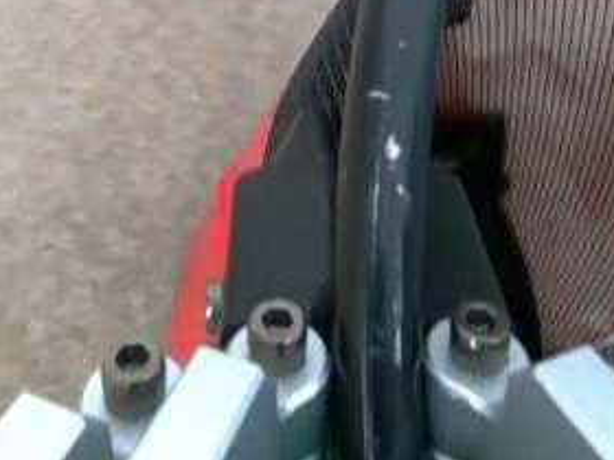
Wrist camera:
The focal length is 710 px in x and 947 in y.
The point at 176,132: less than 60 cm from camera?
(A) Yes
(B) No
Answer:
(A) Yes
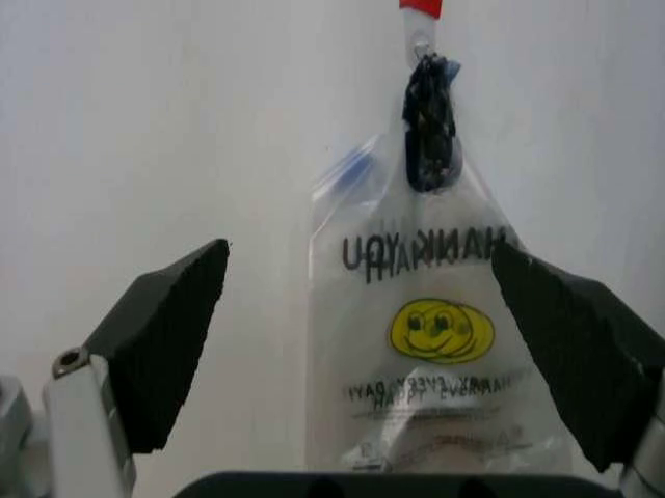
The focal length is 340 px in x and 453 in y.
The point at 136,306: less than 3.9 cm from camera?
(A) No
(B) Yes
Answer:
(A) No
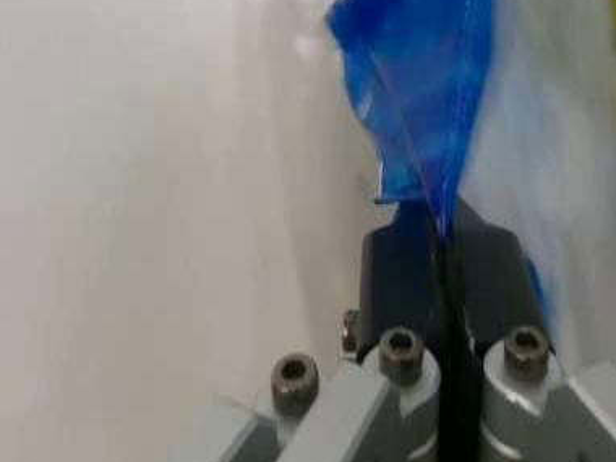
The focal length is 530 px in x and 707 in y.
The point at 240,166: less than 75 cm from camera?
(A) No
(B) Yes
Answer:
(B) Yes
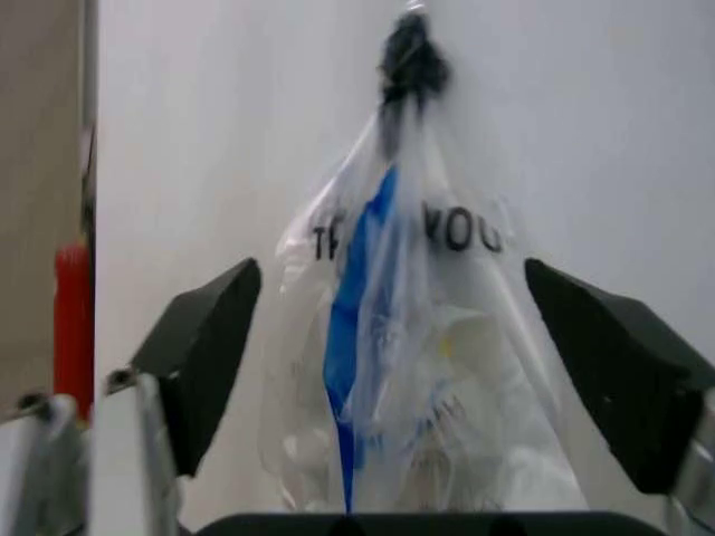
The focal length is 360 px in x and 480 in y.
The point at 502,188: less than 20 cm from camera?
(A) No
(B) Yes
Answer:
(A) No
